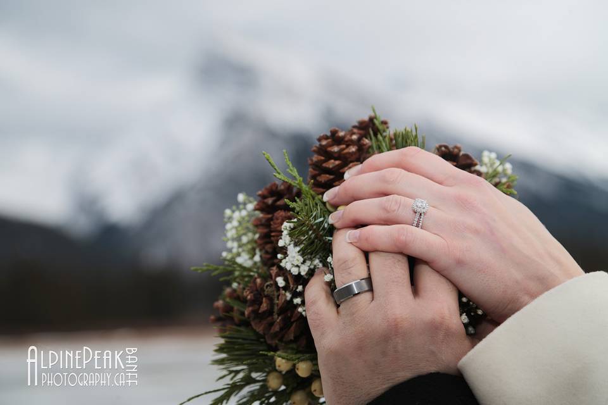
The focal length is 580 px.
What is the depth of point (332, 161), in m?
0.315
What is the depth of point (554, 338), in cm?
23.8
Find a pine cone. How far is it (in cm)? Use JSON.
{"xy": [268, 218], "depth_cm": 32.9}
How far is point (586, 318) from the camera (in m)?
0.239
